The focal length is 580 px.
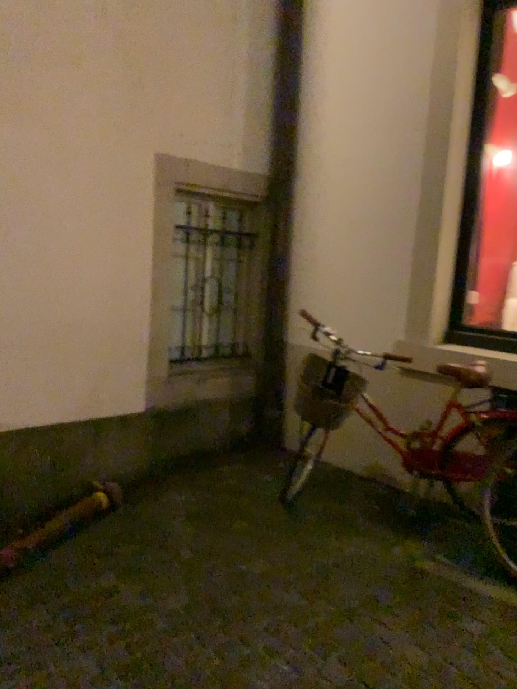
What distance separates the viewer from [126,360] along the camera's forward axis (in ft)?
11.5

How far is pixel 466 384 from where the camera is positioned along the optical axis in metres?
3.06

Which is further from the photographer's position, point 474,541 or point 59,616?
point 474,541

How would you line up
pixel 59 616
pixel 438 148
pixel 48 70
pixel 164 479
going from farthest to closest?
1. pixel 164 479
2. pixel 438 148
3. pixel 48 70
4. pixel 59 616

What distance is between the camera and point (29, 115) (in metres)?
2.91

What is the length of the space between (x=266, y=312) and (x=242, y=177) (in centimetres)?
96

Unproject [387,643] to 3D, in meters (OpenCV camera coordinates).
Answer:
(0.47, 1.10, 2.07)

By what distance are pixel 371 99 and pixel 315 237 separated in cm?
91

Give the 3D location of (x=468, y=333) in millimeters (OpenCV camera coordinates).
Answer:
(1210, -18, 3311)

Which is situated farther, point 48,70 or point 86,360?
point 86,360

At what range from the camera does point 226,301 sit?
4238 millimetres

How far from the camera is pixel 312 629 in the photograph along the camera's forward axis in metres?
2.16

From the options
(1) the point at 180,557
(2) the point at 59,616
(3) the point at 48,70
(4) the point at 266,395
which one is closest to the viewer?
(2) the point at 59,616

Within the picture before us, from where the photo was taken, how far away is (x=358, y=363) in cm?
285

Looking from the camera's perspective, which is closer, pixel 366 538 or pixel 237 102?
pixel 366 538

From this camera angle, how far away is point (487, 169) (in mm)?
3467

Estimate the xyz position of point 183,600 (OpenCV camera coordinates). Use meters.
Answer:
(-0.30, 1.08, 2.37)

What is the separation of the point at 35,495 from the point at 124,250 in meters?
1.46

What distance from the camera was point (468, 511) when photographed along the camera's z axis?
119 inches

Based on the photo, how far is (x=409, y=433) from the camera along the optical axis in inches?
126

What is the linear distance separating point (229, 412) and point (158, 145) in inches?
72.3

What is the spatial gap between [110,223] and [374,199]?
1577 millimetres

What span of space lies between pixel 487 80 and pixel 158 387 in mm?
2667
